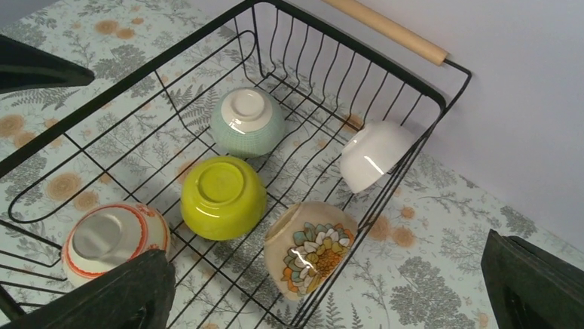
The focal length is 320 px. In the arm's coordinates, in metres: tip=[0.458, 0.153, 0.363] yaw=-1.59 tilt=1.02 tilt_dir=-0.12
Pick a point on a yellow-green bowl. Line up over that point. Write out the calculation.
Yellow-green bowl: at (224, 197)
Spot straight below the gripper: below the image
Error right in the image ~ -0.089 m
Error up in the image ~ 0.139 m
Image right, in the arm's axes = (cos(yaw), sin(yaw)) = (cos(-1.59), sin(-1.59)) = (-0.019, -1.000)
Image up, in the arm's axes = (-sin(yaw), cos(yaw)) = (1.000, -0.019)
Move = error right * image right + error up * image up = -0.089 * (-0.019, -1.000) + 0.139 * (1.000, -0.019) = (0.141, 0.086) m
New position = tip + move = (0.458, 0.153) + (0.141, 0.086) = (0.599, 0.239) m
Distance to move = sqrt(0.141**2 + 0.086**2) = 0.165 m
Already lined up (within 0.02 m)? 0.165 >= 0.02, so no
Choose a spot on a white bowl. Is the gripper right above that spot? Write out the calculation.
White bowl: at (372, 156)
Spot straight below the gripper: below the image
Error right in the image ~ 0.086 m
Error up in the image ~ 0.181 m
Image right, in the arm's axes = (cos(yaw), sin(yaw)) = (cos(-1.59), sin(-1.59)) = (-0.019, -1.000)
Image up, in the arm's axes = (-sin(yaw), cos(yaw)) = (1.000, -0.019)
Move = error right * image right + error up * image up = 0.086 * (-0.019, -1.000) + 0.181 * (1.000, -0.019) = (0.179, -0.089) m
New position = tip + move = (0.458, 0.153) + (0.179, -0.089) = (0.637, 0.064) m
Distance to move = sqrt(0.179**2 + (-0.089)**2) = 0.200 m
Lined up (within 0.02 m)? 0.200 >= 0.02, so no
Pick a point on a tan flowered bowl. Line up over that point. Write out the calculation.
Tan flowered bowl: at (310, 248)
Spot straight below the gripper: below the image
Error right in the image ~ 0.014 m
Error up in the image ~ 0.067 m
Image right, in the arm's axes = (cos(yaw), sin(yaw)) = (cos(-1.59), sin(-1.59)) = (-0.019, -1.000)
Image up, in the arm's axes = (-sin(yaw), cos(yaw)) = (1.000, -0.019)
Move = error right * image right + error up * image up = 0.014 * (-0.019, -1.000) + 0.067 * (1.000, -0.019) = (0.067, -0.015) m
New position = tip + move = (0.458, 0.153) + (0.067, -0.015) = (0.525, 0.138) m
Distance to move = sqrt(0.067**2 + (-0.015)**2) = 0.069 m
Already lined up (within 0.02 m)? 0.069 >= 0.02, so no
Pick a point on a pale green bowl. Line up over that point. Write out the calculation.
Pale green bowl: at (248, 121)
Spot straight below the gripper: below the image
Error right in the image ~ -0.073 m
Error up in the image ~ 0.249 m
Image right, in the arm's axes = (cos(yaw), sin(yaw)) = (cos(-1.59), sin(-1.59)) = (-0.019, -1.000)
Image up, in the arm's axes = (-sin(yaw), cos(yaw)) = (1.000, -0.019)
Move = error right * image right + error up * image up = -0.073 * (-0.019, -1.000) + 0.249 * (1.000, -0.019) = (0.250, 0.068) m
New position = tip + move = (0.458, 0.153) + (0.250, 0.068) = (0.708, 0.221) m
Distance to move = sqrt(0.250**2 + 0.068**2) = 0.259 m
Already lined up (within 0.02 m)? 0.259 >= 0.02, so no
